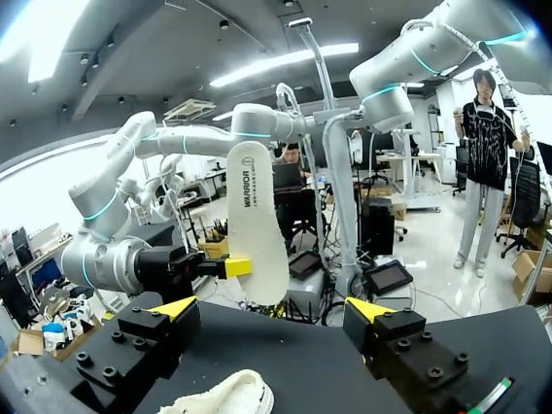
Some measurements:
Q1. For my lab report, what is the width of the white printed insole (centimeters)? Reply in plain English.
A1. About 6.9 centimetres, judging by the image.

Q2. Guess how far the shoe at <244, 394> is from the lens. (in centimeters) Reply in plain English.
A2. 24.5 centimetres, roughly.

